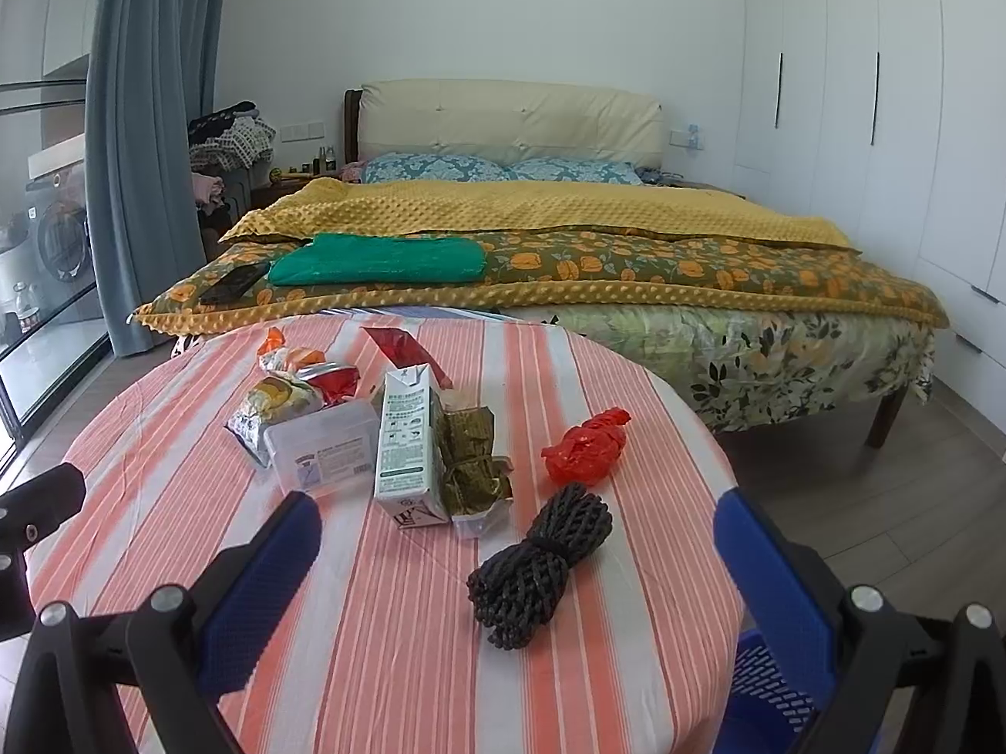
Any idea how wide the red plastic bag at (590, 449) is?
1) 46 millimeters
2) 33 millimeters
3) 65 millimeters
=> 1)
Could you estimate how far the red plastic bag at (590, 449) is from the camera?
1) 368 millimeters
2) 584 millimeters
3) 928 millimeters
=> 1)
